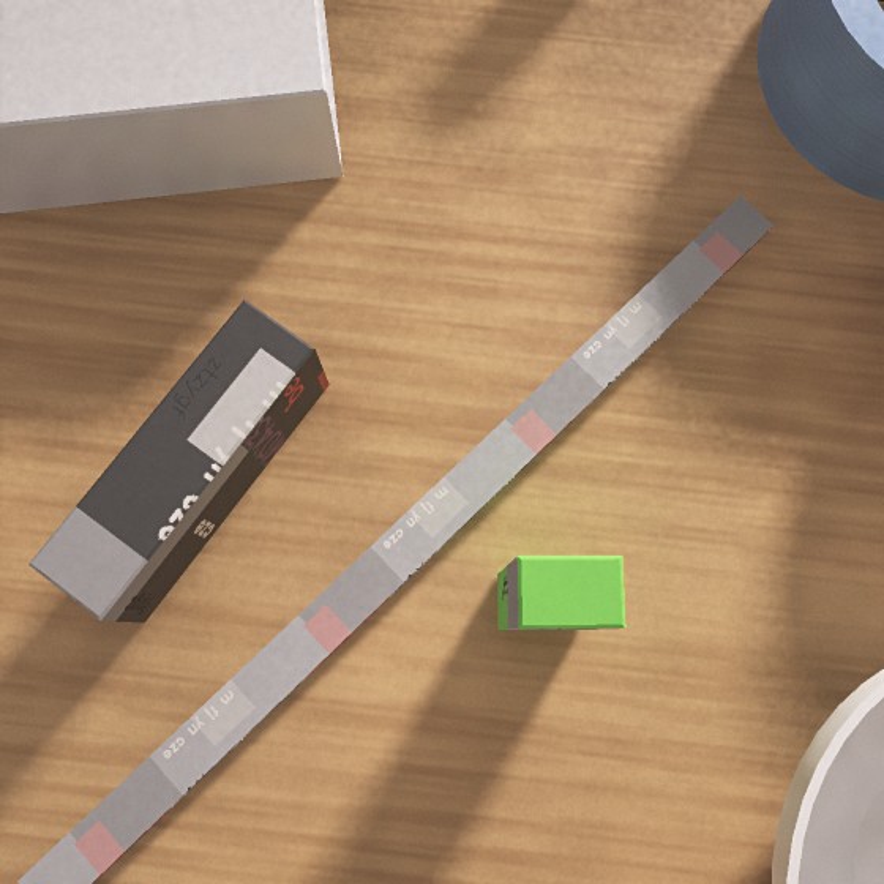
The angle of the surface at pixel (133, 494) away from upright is 90°.
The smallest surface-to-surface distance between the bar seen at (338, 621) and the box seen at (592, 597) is 16 mm.
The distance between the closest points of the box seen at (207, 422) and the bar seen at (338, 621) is 29 mm.
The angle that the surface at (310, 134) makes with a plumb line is 0°.
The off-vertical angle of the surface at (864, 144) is 0°.
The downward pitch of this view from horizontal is 78°.
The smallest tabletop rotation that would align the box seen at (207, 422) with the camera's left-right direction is 54°.
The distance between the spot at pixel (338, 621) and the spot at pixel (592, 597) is 82 mm.
